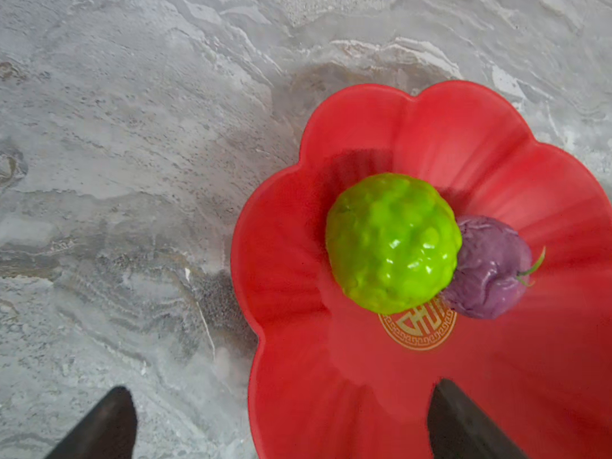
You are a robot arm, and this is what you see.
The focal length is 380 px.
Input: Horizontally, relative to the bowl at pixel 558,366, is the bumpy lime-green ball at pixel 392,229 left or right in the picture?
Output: Left
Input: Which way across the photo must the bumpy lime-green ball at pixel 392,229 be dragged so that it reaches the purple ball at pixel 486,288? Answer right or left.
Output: Right
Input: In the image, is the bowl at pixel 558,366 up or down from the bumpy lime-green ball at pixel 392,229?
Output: Down
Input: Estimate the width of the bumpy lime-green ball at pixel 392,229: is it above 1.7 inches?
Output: Yep
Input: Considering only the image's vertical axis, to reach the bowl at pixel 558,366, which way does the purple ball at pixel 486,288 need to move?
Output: Down
